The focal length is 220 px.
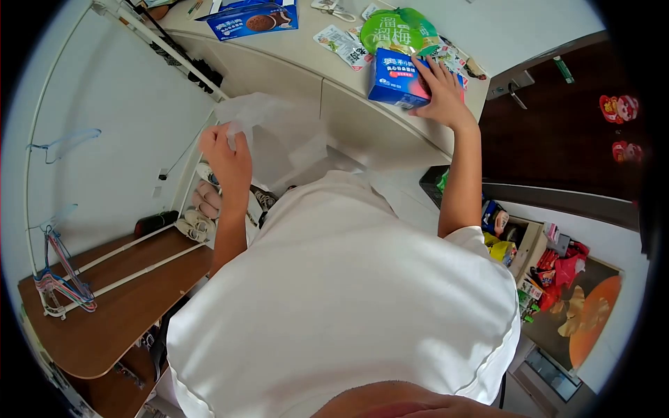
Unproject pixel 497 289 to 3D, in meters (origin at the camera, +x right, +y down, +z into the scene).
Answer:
(0.204, 0.101, 0.181)

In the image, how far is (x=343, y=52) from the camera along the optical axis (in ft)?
1.377

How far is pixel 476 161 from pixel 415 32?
0.357 m

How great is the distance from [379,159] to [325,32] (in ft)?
3.993

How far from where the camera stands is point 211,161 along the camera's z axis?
13.44 inches

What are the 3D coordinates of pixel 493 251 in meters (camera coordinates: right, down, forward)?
(1.128, 0.318, 1.108)

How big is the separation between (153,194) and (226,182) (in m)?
1.242

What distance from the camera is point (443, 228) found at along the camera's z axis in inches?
16.22

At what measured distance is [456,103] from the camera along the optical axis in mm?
313

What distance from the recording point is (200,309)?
0.214 m

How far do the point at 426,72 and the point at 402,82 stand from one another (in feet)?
0.188

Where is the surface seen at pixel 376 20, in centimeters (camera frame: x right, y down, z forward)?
(12.6, -46.6, 38.4)

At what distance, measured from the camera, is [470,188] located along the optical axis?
1.112ft

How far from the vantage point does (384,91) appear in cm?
39.1

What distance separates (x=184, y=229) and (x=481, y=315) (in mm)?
1657

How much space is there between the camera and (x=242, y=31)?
380mm

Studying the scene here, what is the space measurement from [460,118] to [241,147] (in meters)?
0.396

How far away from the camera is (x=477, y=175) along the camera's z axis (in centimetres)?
33.3
